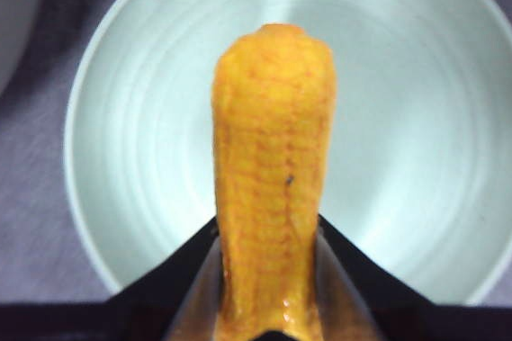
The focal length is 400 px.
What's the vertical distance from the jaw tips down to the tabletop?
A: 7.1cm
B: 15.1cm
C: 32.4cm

A

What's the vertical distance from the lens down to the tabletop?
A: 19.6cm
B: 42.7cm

A

